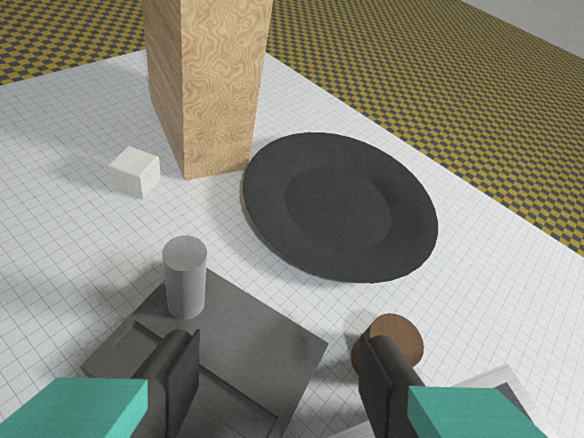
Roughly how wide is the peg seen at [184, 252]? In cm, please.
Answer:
2.3
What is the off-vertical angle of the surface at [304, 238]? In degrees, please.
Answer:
68
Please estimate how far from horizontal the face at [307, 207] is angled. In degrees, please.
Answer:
0
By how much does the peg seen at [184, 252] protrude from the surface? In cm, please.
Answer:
5.9
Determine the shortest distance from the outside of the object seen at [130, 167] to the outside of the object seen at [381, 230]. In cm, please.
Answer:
7.1
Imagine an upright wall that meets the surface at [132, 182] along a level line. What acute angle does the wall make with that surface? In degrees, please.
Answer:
0
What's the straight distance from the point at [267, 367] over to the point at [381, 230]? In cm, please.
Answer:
16.5
